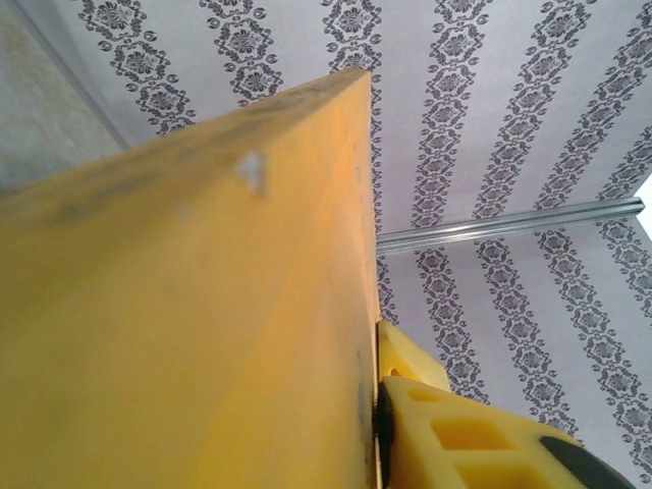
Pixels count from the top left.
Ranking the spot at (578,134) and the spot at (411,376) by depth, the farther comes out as the spot at (578,134).
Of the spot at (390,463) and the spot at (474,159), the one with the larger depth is the spot at (474,159).
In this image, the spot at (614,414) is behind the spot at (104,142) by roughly 0.188 m.
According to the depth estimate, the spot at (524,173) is 0.772 m from the camera.
